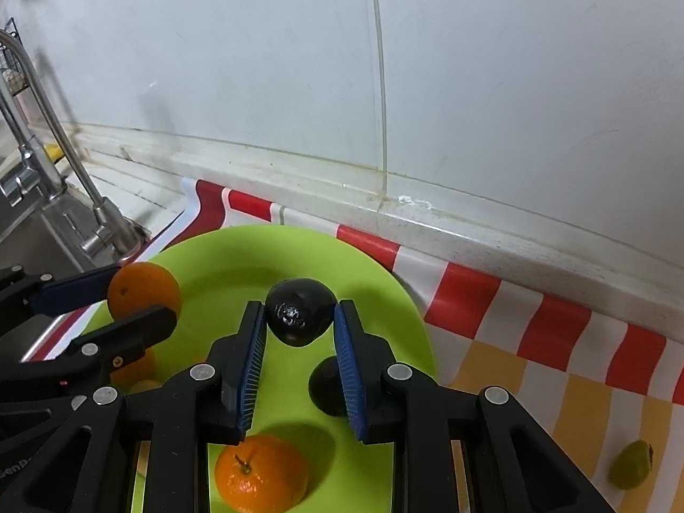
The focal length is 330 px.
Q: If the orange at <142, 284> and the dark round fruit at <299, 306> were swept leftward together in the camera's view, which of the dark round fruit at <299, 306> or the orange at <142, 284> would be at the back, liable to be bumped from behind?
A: The dark round fruit.
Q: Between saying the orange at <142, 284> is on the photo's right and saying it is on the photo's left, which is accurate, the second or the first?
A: The second.
